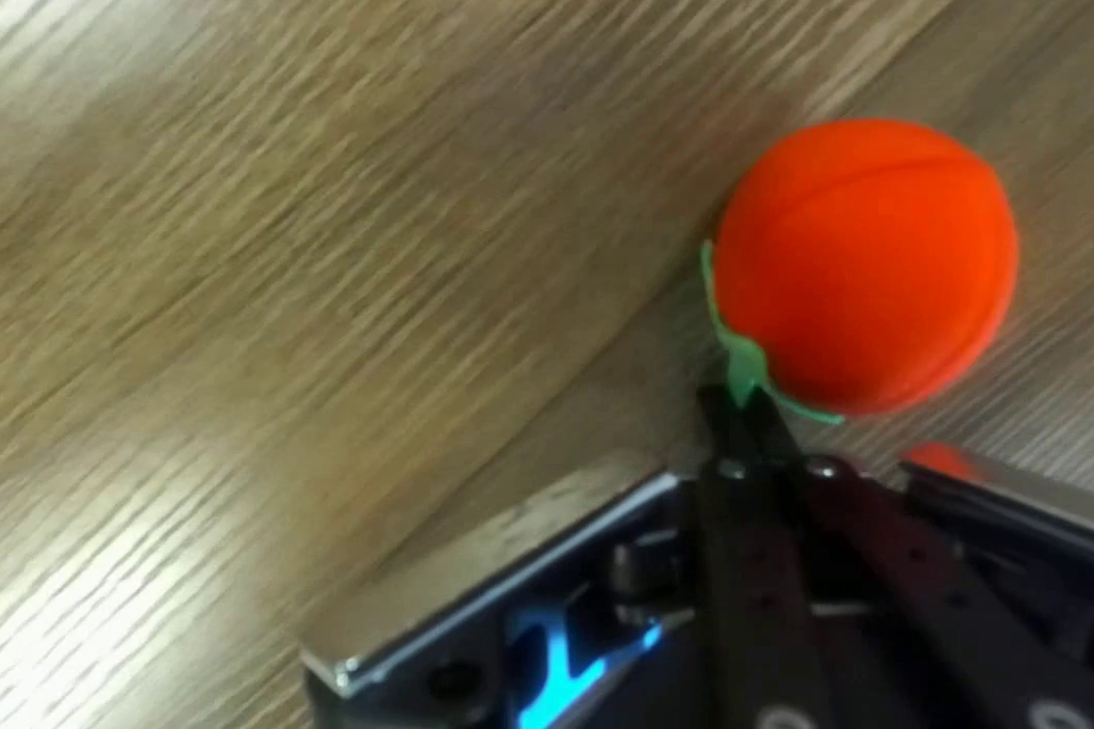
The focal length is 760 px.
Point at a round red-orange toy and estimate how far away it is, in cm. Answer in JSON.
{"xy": [868, 240], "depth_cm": 14.0}
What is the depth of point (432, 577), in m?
0.10
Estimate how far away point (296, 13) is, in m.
0.13
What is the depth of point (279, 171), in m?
0.14
